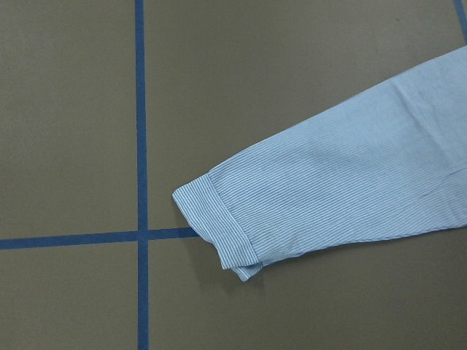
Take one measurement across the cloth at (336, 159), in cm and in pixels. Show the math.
True size ~ 14.9 cm
Endpoints: (316, 115), (375, 241)
Size in pixels = sqrt((375 - 316)**2 + (241 - 115)**2) = 139 px
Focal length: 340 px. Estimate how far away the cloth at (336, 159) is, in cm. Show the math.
Depth = focal length * true size / size in pixels = 340 * 14.9 / 139 = 36.4 cm
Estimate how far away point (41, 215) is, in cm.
34.0
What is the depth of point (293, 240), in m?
0.34
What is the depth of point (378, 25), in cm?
41.6
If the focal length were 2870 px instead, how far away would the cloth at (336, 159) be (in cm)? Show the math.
Depth = focal length * true size / size in pixels = 2870 * 14.9 / 139 = 307.6 cm
